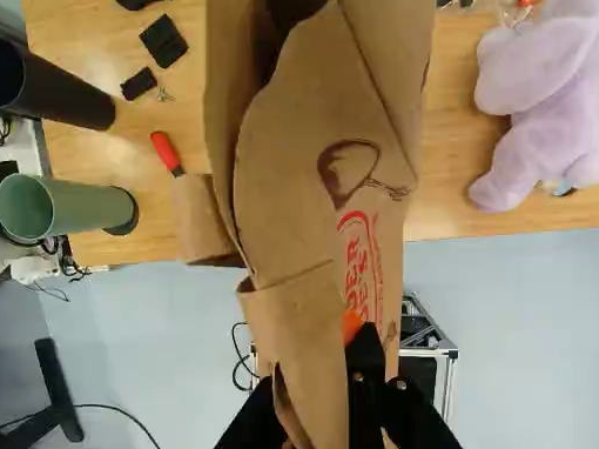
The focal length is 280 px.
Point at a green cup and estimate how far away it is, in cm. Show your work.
Location: (35, 207)
Edge pixels: (66, 181), (66, 233)
Span in pixels = 233 - 181 = 52 px
Real span ≈ 7.4 cm
Distance = focal length * real span / span in pixels = 280 * 7.4 / 52 = 39.8 cm
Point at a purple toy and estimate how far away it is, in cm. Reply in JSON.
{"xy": [544, 66], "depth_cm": 33.5}
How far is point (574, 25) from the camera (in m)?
0.30
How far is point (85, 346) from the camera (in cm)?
138.9
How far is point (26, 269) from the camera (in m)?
0.79
